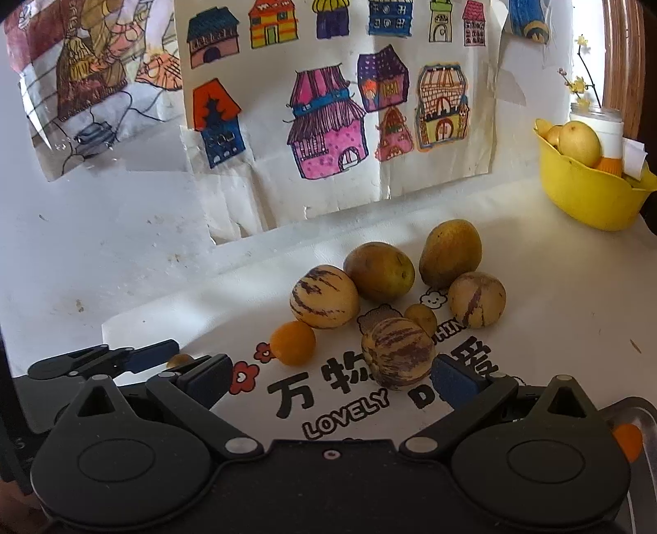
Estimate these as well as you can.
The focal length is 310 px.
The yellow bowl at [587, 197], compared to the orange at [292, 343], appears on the right side in the image.
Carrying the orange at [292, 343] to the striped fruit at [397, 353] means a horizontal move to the right in the frame.
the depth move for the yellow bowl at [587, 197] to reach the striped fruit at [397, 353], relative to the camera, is closer
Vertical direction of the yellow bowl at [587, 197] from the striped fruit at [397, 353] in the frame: up
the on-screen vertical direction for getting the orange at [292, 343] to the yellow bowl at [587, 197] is up
